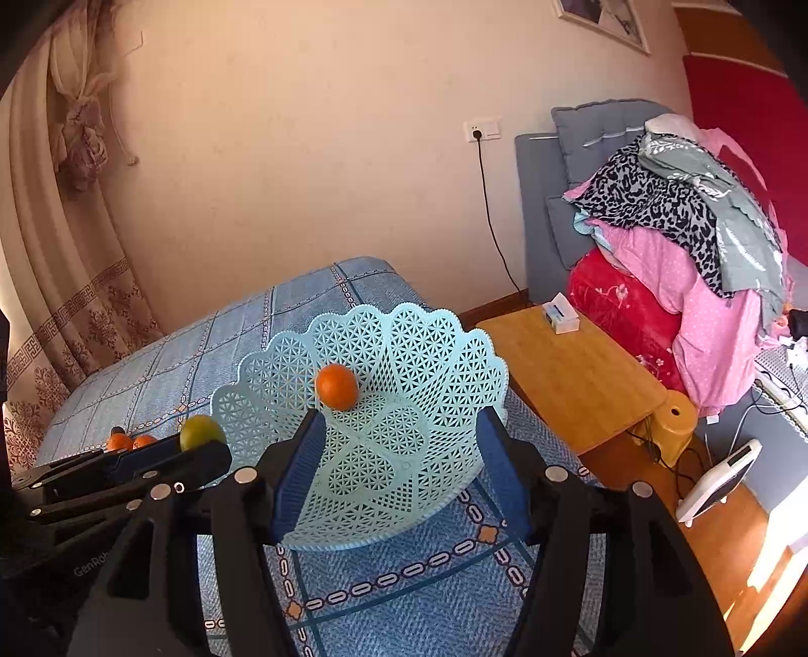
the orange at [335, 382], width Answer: Probably around 3.4 centimeters.
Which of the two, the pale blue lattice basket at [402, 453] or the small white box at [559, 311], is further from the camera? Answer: The small white box is farther.
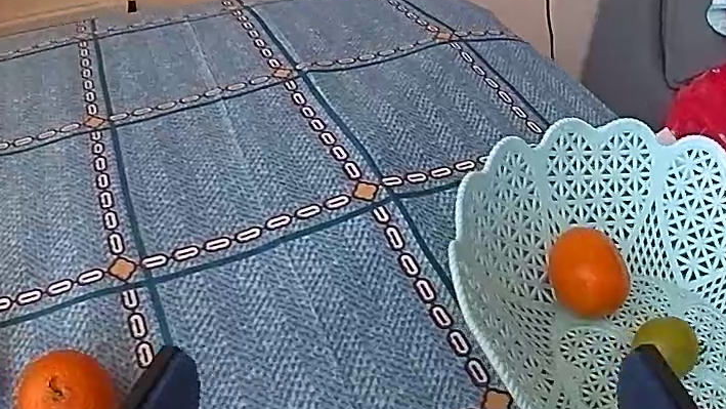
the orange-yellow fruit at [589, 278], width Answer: Probably around 3.2 centimeters.
